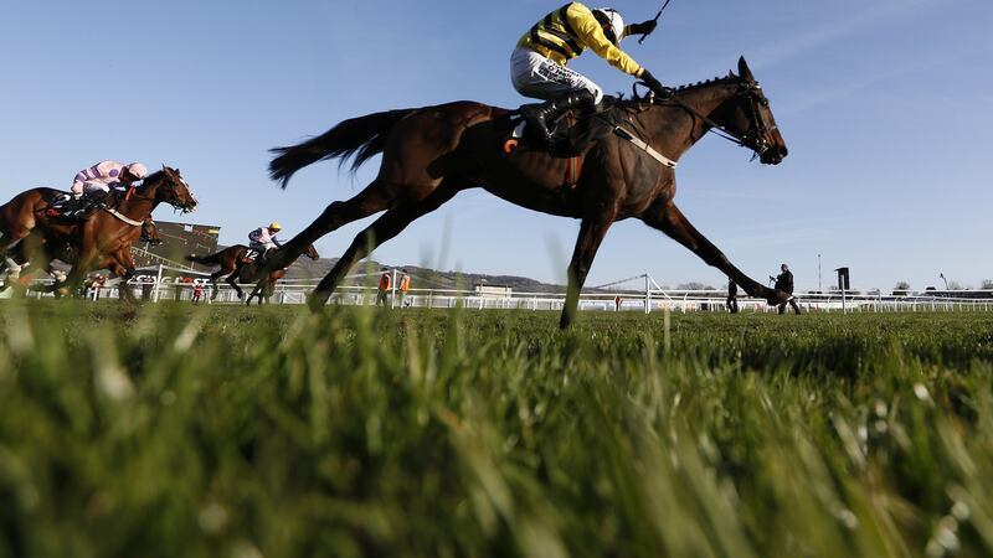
Next: overall length of the riding boot seen at (554,112). Answer in m. Answer: 0.39 m
What's the distance from my viewpoint to the riding boot seen at (554,112)? Answer in m. Answer: 4.33 m
